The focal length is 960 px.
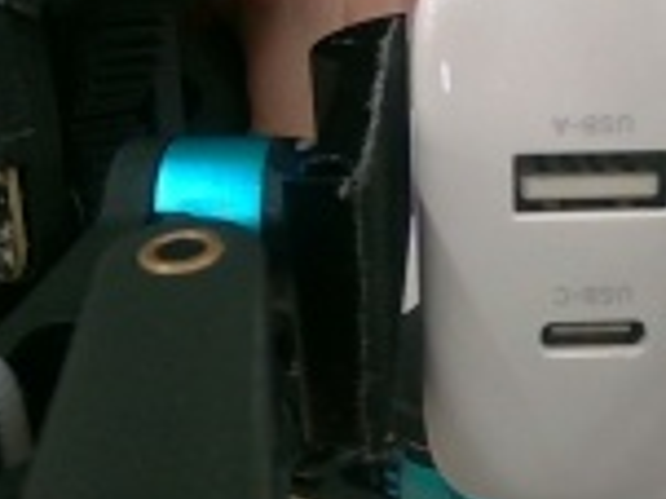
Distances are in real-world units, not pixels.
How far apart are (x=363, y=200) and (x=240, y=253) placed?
13 mm

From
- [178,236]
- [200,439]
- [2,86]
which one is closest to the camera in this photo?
[200,439]

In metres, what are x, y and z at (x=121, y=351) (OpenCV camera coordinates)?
(-0.014, 0.007, 0.068)

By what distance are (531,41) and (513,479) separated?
43 mm

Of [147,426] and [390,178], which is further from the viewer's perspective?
[390,178]

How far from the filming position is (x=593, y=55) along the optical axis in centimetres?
8.7

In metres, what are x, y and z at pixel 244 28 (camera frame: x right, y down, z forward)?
(-0.014, -0.036, 0.157)

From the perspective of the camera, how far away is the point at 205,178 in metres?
0.090

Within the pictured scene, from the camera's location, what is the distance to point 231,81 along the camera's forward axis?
0.520ft

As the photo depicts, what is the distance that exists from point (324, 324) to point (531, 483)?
0.027 meters

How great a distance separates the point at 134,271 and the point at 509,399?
0.131 ft

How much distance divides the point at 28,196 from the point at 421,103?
74mm

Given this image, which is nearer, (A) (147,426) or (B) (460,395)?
(A) (147,426)

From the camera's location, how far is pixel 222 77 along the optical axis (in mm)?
156

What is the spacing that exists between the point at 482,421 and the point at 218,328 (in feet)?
0.124

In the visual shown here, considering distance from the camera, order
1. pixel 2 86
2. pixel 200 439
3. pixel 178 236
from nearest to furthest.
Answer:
pixel 200 439, pixel 178 236, pixel 2 86

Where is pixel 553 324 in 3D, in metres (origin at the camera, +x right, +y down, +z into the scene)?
(0.022, 0.007, 0.094)

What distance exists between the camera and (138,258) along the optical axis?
3.09 inches

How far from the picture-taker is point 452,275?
9.6 cm

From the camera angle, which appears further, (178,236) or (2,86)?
(2,86)

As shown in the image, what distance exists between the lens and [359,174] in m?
0.085

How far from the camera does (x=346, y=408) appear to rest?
94mm

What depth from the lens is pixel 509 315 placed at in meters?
0.095
